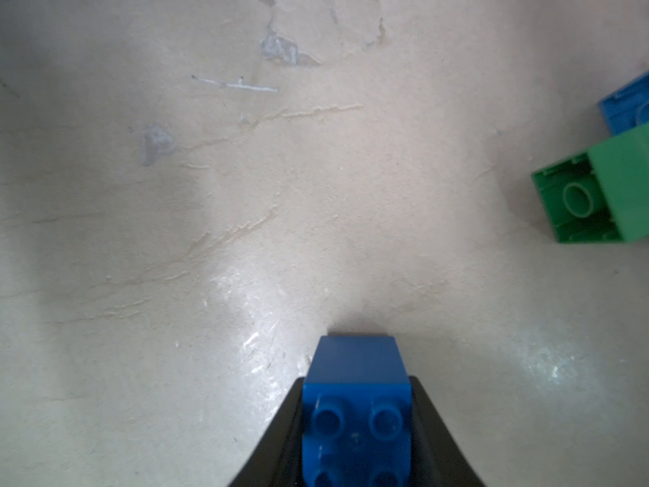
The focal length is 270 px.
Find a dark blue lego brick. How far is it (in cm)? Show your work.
Position in the image: (355, 386)
Opposite edges: (303, 411), (410, 412)
Size in the image = sqrt((410 - 303)^2 + (412 - 411)^2) = 107 px
True size: about 3.1 cm
Depth = focal length * true size / size in the image = 270 * 3.1 / 107 = 7.8 cm
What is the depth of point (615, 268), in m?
0.120
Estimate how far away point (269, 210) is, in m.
0.124
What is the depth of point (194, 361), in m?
0.124
